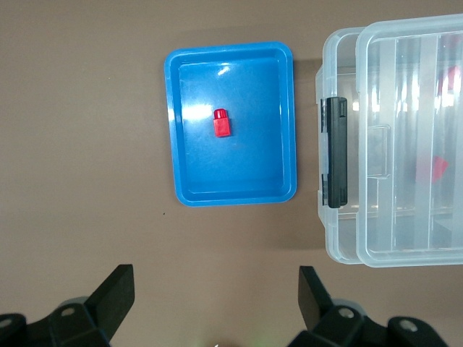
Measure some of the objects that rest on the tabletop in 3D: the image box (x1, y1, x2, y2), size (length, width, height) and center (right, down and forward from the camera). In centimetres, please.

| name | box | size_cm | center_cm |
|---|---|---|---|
| blue plastic tray | [165, 42, 297, 206] | [32.9, 26.3, 2.7] | [0.1, -9.8, 60.7] |

